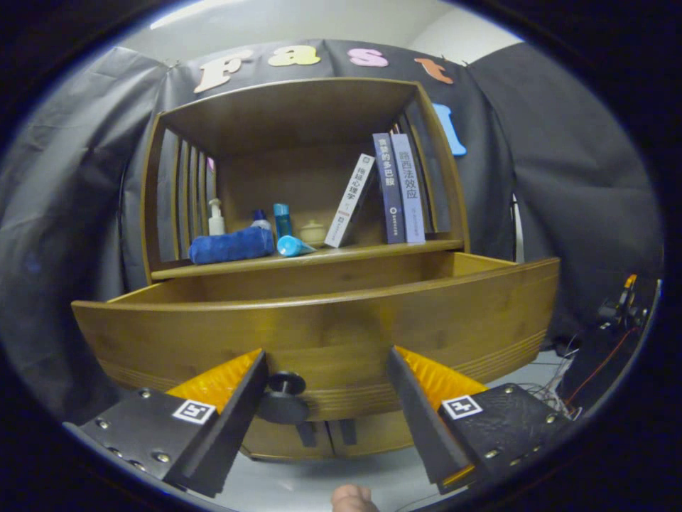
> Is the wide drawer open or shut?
Open
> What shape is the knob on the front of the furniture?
Round
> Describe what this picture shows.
A two-jawed gripper is in front of a wooden cabinet with a drawer, and books, bottles and a blue cloth sit on the shelf above, with colourful letters on a dark curtain behind.
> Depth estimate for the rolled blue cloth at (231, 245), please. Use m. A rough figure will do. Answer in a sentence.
The camera is 0.40 m from the rolled blue cloth at (231, 245).
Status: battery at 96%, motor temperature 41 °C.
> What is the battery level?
The battery is at 96%.
